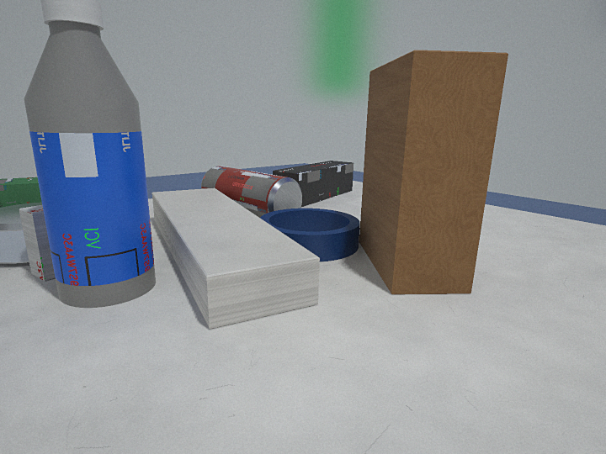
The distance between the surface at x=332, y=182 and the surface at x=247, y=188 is 17.8 centimeters.
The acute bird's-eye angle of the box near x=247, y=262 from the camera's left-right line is 63 deg.
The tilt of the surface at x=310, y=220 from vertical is 0 deg.
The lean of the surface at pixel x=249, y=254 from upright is 90 deg.
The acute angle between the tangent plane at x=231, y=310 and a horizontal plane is 90 deg.
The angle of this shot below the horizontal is 16 deg.
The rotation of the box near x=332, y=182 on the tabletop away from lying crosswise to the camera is 56 deg.
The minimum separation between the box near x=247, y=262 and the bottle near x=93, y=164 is 1.9 centimeters.
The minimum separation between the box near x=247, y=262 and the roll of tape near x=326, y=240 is 0.5 centimeters.
